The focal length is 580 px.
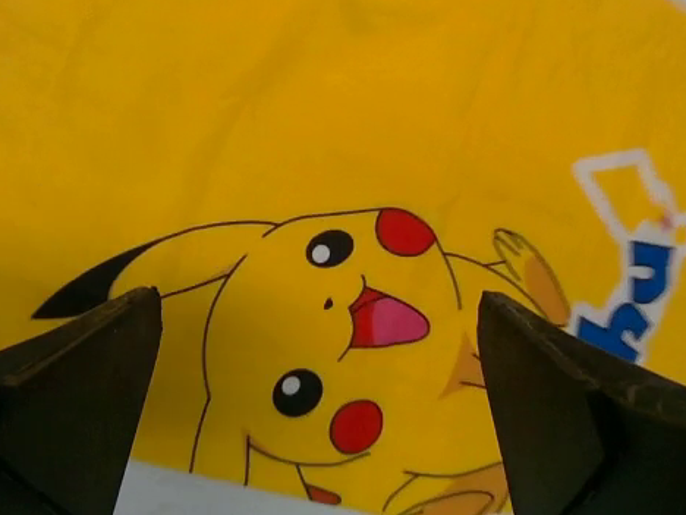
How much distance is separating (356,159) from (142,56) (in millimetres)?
136

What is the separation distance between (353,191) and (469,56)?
121 millimetres

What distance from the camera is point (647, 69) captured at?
42.2 centimetres

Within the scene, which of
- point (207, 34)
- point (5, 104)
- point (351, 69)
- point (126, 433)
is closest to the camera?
point (126, 433)

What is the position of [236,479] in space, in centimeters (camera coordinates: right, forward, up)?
(-6.4, 34.7, -13.2)

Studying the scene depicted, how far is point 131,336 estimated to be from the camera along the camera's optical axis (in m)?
0.130

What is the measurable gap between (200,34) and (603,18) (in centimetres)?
28.5

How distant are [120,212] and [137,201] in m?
0.010

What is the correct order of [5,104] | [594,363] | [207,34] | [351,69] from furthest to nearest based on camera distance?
[351,69]
[207,34]
[5,104]
[594,363]

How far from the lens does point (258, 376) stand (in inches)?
13.61

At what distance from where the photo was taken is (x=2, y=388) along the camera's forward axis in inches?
3.26

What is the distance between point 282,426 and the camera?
1.157 ft

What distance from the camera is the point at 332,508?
367 millimetres

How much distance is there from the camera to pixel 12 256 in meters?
0.300

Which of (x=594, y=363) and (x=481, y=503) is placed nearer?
(x=594, y=363)

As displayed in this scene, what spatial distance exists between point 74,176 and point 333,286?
0.525 ft

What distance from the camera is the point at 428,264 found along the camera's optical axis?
1.231 feet

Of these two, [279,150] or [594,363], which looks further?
[279,150]

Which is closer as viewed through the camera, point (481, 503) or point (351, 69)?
point (351, 69)

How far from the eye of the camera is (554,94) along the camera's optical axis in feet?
1.306

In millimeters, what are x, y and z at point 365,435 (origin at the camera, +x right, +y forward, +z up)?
(14, 370, -113)

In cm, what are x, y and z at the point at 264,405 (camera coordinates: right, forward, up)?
(-4.7, 34.8, -8.9)

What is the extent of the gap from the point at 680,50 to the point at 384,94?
0.813 ft
